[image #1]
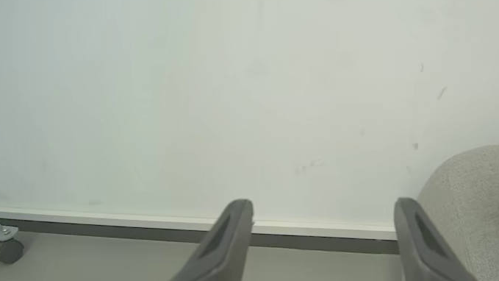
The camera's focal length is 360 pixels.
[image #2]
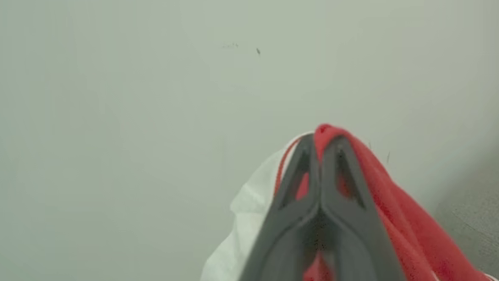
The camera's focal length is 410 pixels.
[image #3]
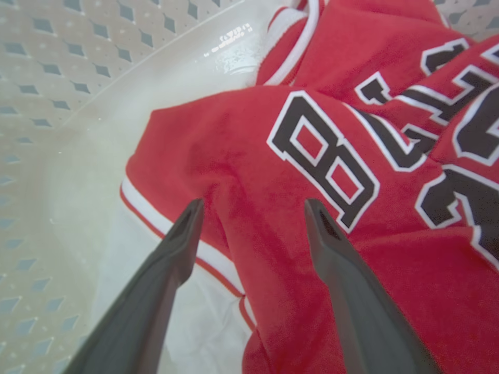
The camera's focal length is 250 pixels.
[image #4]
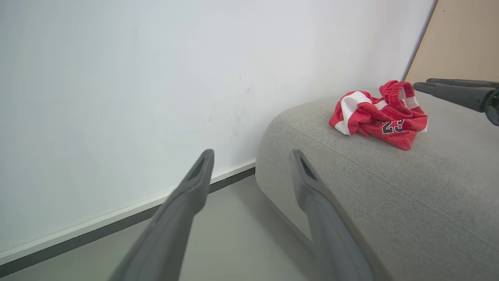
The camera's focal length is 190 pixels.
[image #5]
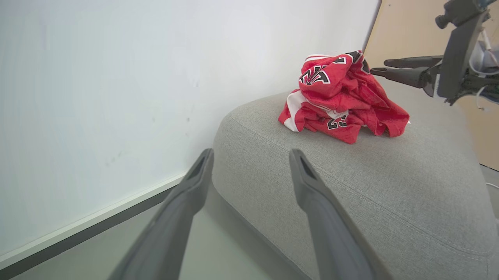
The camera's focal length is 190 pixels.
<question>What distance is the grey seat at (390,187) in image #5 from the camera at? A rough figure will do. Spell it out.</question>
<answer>Eleven inches</answer>
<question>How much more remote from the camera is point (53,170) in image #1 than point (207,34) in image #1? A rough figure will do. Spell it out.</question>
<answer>Ten inches</answer>
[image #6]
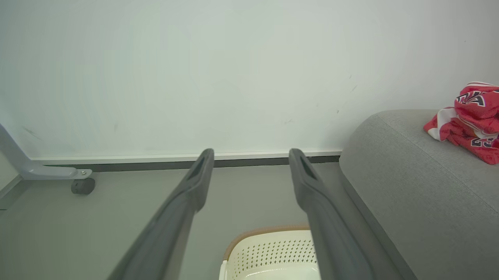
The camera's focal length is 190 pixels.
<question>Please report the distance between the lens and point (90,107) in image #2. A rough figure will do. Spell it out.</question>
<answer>Twenty inches</answer>
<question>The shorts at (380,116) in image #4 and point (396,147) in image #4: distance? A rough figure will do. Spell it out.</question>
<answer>Three inches</answer>
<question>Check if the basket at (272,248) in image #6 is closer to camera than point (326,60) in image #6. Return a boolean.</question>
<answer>True</answer>
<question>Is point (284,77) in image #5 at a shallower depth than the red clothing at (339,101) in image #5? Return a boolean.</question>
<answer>False</answer>
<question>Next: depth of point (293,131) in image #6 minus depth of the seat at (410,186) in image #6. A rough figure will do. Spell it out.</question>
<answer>Eleven inches</answer>
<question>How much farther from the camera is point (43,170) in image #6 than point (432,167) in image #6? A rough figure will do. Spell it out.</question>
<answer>Six inches</answer>
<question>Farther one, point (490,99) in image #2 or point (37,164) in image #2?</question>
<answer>Point (490,99) in image #2</answer>
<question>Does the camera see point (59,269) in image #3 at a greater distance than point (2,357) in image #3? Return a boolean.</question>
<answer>True</answer>
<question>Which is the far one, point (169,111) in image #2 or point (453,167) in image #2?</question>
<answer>Point (453,167) in image #2</answer>
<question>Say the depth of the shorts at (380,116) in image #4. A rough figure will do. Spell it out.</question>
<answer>Thirteen inches</answer>
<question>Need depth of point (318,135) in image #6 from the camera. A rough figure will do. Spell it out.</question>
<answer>Twenty-nine inches</answer>
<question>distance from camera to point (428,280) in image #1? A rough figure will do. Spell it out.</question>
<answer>Three inches</answer>
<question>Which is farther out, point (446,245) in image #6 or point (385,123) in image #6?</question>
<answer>Point (385,123) in image #6</answer>
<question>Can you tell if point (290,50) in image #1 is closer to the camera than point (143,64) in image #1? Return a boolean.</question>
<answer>True</answer>
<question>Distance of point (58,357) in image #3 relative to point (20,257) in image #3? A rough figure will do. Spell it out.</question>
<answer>Two inches</answer>
